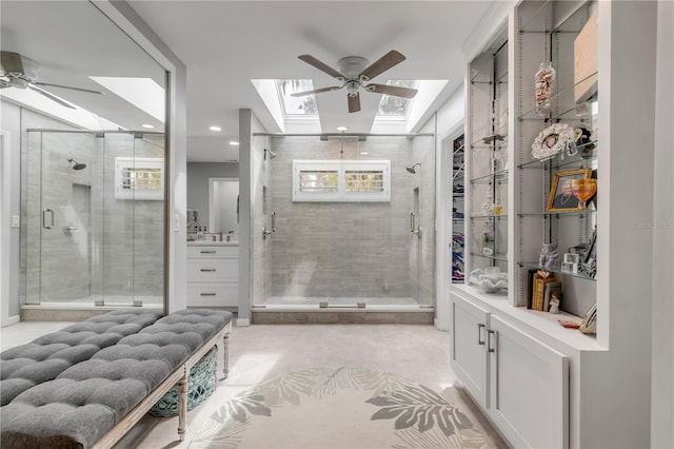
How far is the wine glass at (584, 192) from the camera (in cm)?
147.4
